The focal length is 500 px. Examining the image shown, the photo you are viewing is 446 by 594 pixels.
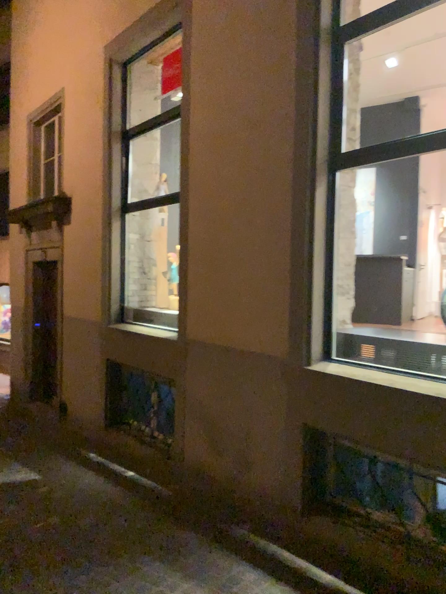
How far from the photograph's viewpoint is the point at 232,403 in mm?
3936

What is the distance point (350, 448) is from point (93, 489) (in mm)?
2296

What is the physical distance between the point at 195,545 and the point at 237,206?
7.94 ft

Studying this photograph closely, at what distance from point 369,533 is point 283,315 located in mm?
1463

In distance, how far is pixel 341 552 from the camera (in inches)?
119

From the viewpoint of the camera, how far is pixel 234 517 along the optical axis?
3.61 metres

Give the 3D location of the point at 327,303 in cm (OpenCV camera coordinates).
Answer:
(72, 9, 339)

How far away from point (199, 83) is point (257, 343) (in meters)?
2.31

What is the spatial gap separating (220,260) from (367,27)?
1.92 metres

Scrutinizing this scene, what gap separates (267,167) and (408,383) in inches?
70.4

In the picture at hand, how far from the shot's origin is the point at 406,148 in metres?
2.89

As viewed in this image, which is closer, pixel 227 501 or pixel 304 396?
pixel 304 396

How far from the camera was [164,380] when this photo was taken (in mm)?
4832

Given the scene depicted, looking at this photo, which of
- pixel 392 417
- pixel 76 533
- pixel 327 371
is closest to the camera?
pixel 392 417

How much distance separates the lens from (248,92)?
378 centimetres

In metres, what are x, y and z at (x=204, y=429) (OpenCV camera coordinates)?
(-0.15, 1.18, 4.24)

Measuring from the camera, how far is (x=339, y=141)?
3348mm

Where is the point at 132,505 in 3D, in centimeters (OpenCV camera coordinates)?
(-70, 167, 386)

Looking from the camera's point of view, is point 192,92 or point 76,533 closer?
point 76,533

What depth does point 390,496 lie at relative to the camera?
118 inches

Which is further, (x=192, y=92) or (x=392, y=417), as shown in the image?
(x=192, y=92)

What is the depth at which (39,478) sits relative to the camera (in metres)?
4.45

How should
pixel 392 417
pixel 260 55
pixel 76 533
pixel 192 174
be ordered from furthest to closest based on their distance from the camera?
pixel 192 174 > pixel 260 55 > pixel 76 533 > pixel 392 417
